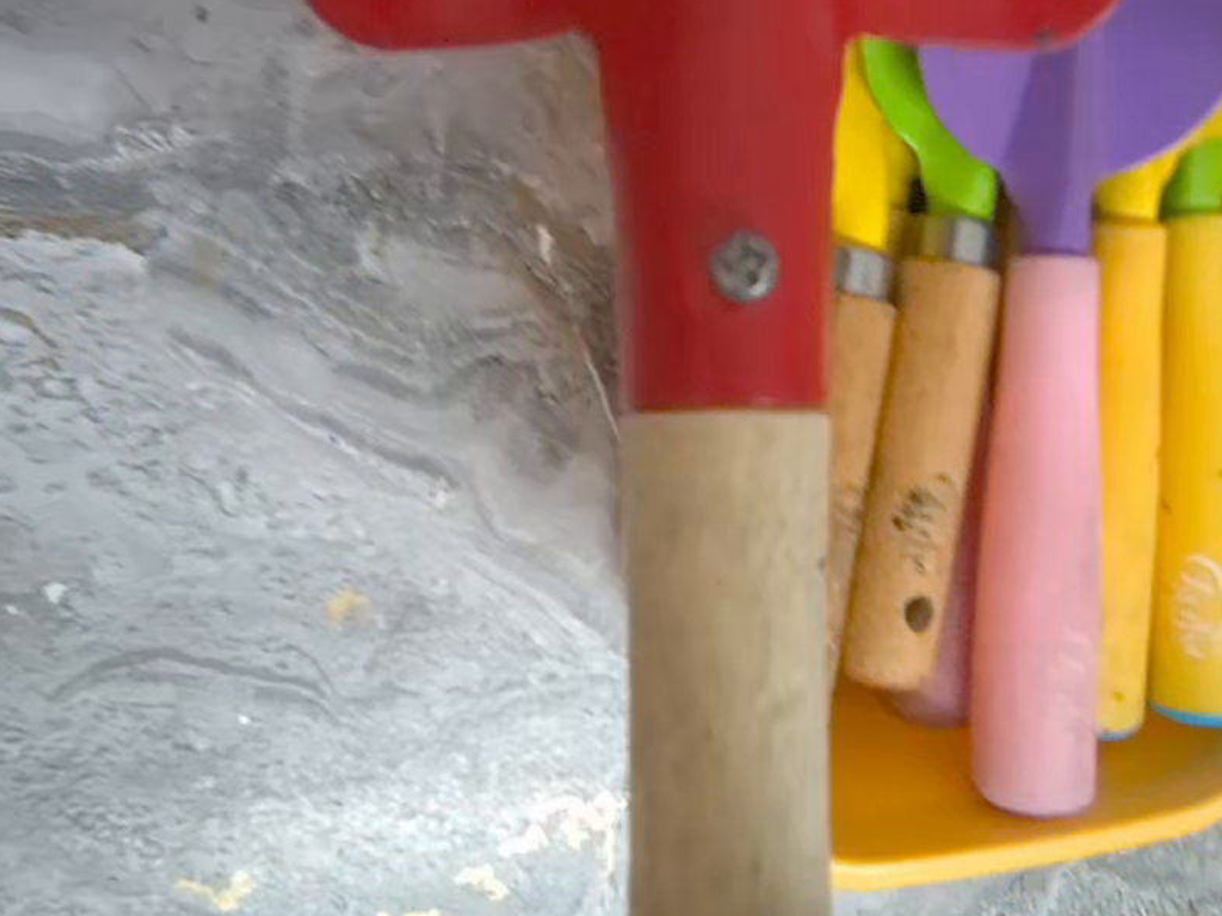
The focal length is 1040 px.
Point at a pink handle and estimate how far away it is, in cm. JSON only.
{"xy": [1038, 601], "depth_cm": 20.0}
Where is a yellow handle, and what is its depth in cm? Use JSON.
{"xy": [1213, 589], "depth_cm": 21.9}
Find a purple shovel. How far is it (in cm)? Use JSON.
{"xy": [1069, 113], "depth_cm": 18.9}
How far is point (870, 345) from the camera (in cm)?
19.9
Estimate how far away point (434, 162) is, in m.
0.20
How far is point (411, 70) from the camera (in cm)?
19.9
